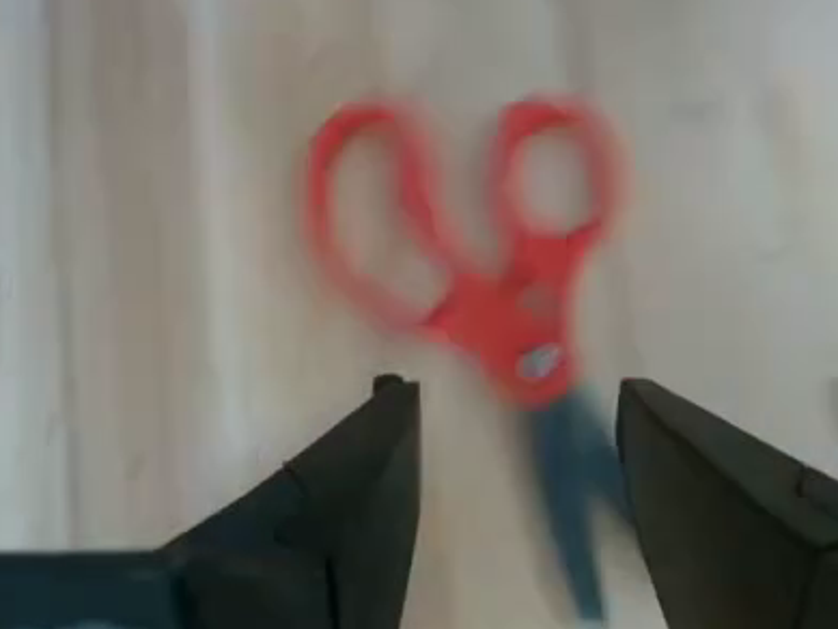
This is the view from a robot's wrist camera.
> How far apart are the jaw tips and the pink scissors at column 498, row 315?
4.6 centimeters.
